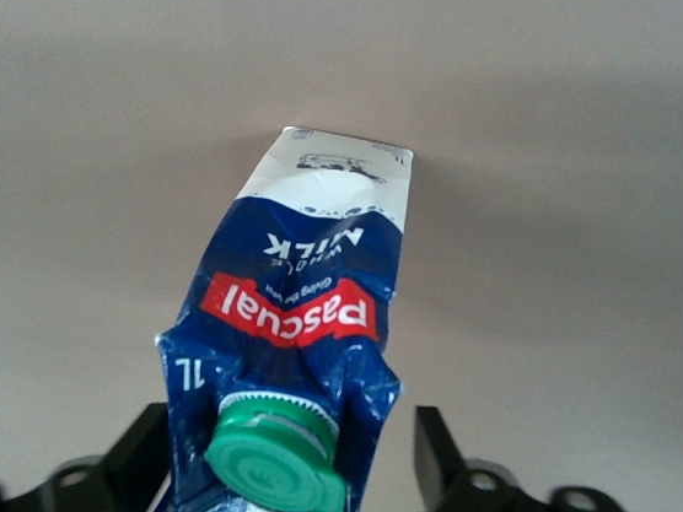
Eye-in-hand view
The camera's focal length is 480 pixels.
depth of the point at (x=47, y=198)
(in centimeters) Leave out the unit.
31.1
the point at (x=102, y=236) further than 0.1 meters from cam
yes
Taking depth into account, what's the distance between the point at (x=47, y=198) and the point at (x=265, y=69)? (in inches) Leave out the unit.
7.0
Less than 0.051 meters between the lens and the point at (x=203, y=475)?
no
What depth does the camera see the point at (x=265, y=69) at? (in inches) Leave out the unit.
10.0
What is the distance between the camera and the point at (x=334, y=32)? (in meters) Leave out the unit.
0.242
